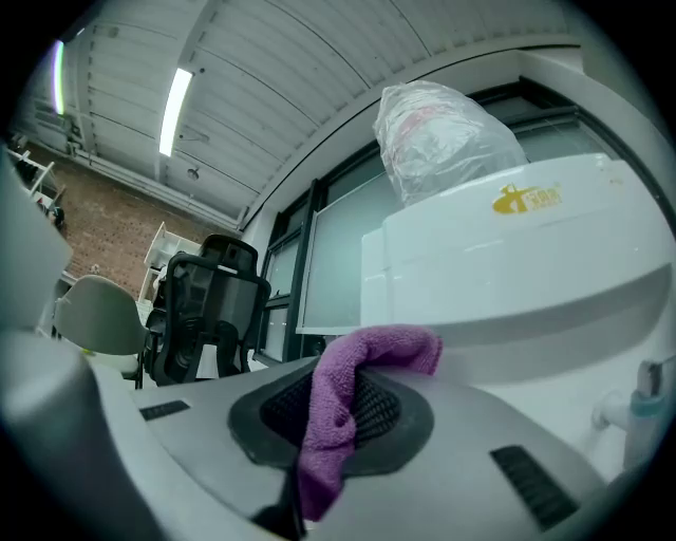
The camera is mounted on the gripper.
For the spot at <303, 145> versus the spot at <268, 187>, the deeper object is the spot at <268, 187>.
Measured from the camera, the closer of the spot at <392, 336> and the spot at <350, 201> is the spot at <392, 336>.
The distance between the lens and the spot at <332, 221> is 4.7 feet.
